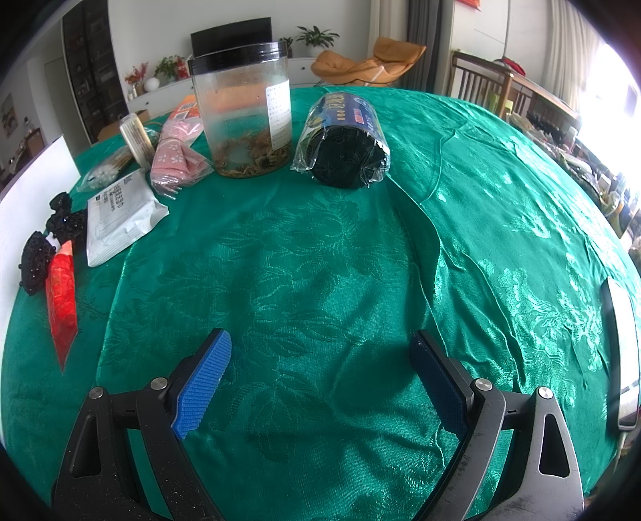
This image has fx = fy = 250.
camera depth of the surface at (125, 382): 9cm
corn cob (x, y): No corn cob in this image
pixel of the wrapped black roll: (344, 141)
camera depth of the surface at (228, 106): 15cm
